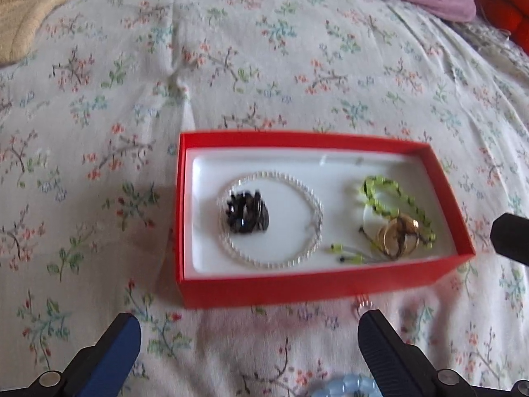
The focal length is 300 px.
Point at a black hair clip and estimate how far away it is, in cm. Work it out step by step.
Location: (247, 215)
Edges: (226, 214), (267, 210)
Span in the image = √((267 − 226)² + (214 − 210)²) = 41 px
Physical span ≈ 2.3 cm
Distance from the camera = focal length × physical span / span in the image = 300 × 2.3 / 41 = 16.8 cm
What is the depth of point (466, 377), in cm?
16.3
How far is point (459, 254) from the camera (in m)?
0.17
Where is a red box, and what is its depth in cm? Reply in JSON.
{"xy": [291, 288], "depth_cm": 15.6}
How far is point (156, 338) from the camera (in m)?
0.17
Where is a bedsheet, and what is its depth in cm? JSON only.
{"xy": [47, 194], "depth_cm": 20.2}
